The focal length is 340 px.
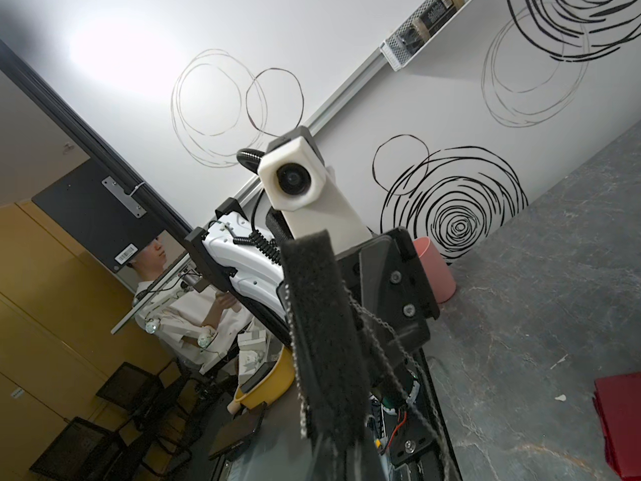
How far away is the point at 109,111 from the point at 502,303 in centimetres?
81.4

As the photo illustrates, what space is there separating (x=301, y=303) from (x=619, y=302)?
1.495ft

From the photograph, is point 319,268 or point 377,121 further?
point 377,121

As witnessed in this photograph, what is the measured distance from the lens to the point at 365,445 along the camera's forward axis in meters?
0.080

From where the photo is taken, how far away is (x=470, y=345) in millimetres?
490

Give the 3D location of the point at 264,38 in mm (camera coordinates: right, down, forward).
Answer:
(-102, -352, 658)

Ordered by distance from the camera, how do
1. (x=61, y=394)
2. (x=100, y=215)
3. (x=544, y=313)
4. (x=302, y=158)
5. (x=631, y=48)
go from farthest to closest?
(x=61, y=394) > (x=100, y=215) > (x=631, y=48) > (x=544, y=313) > (x=302, y=158)

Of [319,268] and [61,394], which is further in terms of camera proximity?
[61,394]

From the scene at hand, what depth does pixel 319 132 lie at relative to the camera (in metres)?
0.709

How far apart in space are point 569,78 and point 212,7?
68.8 centimetres

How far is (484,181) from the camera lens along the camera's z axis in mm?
705

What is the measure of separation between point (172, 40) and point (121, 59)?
0.111 metres

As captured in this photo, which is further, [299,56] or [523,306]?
[299,56]

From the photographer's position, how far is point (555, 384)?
357 millimetres

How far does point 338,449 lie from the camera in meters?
0.079

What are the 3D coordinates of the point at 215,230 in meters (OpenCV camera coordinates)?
(-0.141, -0.012, 0.474)

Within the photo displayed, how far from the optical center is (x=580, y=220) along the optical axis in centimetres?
50.8

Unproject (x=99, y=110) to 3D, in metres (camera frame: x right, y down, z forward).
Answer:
(-0.446, -0.244, 0.729)

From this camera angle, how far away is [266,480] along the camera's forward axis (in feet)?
2.028

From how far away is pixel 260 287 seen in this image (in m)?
0.501

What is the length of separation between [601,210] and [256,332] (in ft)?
2.620

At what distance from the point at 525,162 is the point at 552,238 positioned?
8.85 inches

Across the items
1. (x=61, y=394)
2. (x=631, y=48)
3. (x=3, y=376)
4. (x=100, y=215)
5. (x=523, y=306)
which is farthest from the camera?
(x=61, y=394)
